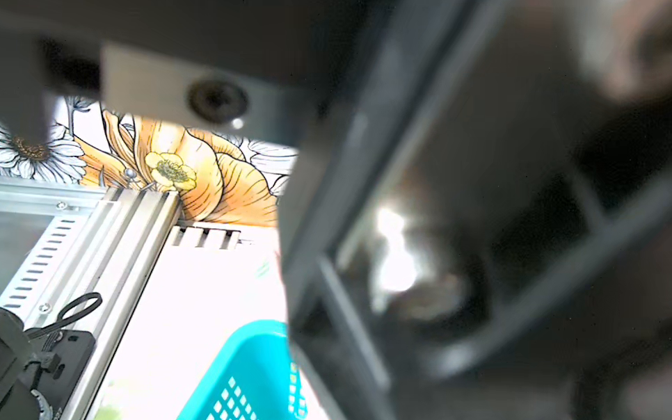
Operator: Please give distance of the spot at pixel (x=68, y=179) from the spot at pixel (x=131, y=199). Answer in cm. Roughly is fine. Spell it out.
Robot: Nine centimetres.
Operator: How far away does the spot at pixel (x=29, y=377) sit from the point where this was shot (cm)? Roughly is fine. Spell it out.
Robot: Forty-seven centimetres.
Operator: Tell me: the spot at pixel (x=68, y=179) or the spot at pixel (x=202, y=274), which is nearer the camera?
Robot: The spot at pixel (x=202, y=274).
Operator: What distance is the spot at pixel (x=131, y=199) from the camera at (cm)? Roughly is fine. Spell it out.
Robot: Sixty-six centimetres.
